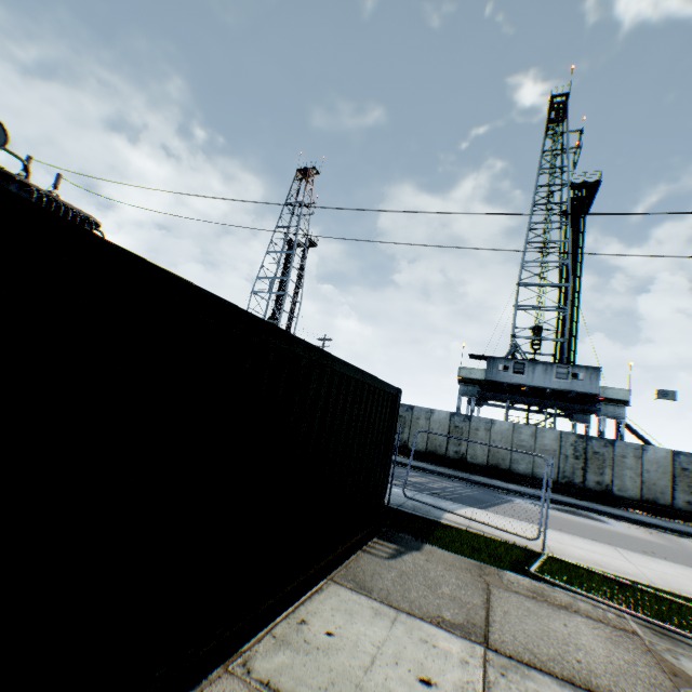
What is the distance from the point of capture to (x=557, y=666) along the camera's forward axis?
3889 millimetres

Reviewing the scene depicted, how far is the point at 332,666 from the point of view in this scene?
324 centimetres

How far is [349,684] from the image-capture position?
3.07 meters

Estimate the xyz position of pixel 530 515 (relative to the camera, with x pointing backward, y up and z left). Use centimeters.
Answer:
(-1290, -631, -687)

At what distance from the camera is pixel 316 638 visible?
359cm

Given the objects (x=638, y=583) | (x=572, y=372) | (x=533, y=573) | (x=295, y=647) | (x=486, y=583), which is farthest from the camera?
(x=572, y=372)

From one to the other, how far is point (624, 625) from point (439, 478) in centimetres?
1285

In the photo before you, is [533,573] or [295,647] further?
[533,573]

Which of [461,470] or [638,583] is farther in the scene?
[461,470]

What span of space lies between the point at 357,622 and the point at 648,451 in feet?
69.6

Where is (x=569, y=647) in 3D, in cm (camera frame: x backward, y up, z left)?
(-432, -376, -279)

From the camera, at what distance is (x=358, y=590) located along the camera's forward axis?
15.4 ft

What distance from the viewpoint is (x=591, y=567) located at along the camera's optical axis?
7.60m

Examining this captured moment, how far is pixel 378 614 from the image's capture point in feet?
13.9

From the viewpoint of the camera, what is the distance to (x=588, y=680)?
375 cm

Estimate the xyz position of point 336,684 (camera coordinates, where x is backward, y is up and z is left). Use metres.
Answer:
(-3.04, -2.98, 0.08)

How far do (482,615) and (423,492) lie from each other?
8939 mm

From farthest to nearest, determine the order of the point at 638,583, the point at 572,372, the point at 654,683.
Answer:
the point at 572,372 → the point at 638,583 → the point at 654,683

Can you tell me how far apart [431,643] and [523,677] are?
94cm

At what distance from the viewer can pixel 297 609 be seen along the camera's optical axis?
13.2 ft

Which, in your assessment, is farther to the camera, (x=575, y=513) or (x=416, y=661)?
(x=575, y=513)

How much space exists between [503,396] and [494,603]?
22856mm

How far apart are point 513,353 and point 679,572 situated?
2373cm
